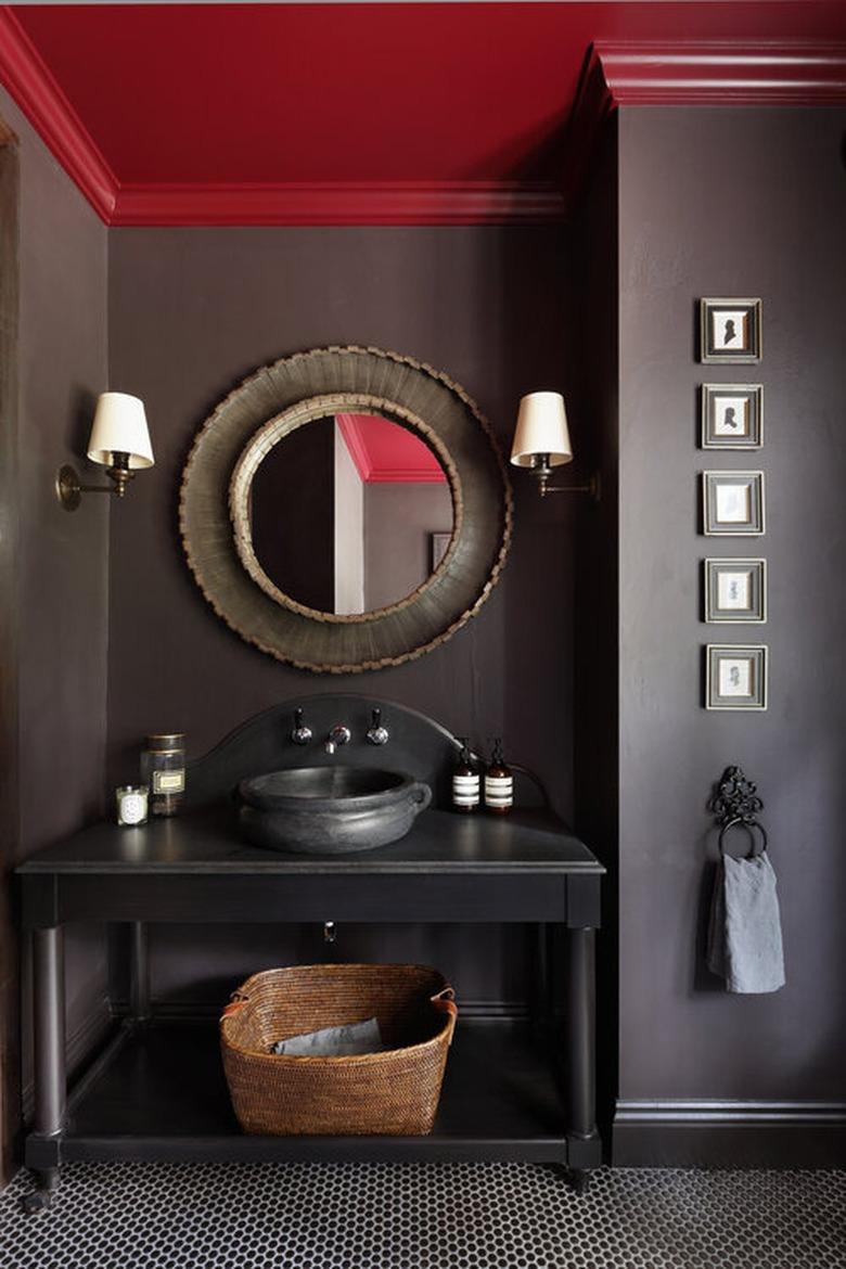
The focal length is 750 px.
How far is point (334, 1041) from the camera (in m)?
2.066
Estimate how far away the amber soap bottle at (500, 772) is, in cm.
216.4
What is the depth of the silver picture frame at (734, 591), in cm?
188.3
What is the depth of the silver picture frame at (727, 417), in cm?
188.3
